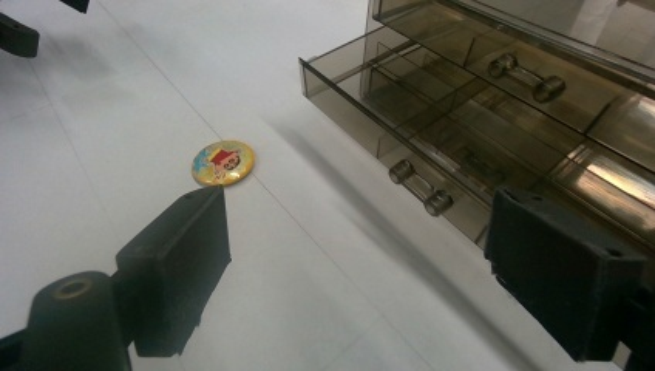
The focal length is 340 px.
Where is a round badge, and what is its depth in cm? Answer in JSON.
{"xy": [224, 161], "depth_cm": 23.4}
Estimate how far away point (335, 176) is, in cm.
23.5
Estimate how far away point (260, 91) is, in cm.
29.5
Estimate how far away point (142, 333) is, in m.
0.07
